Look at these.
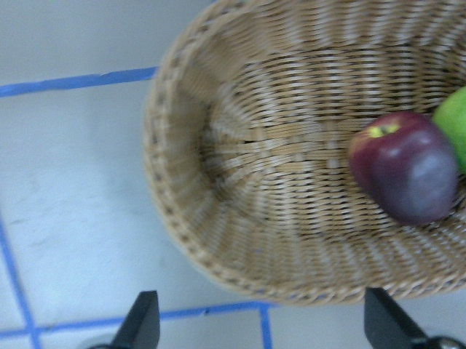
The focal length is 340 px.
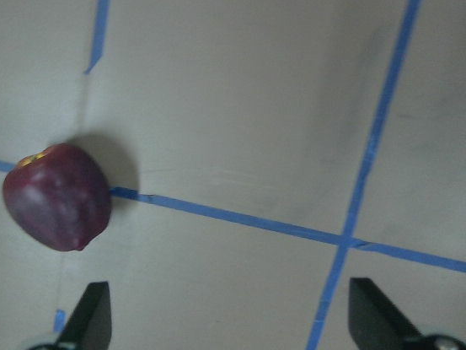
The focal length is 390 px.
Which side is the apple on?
left
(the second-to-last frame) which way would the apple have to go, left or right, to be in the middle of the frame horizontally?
left
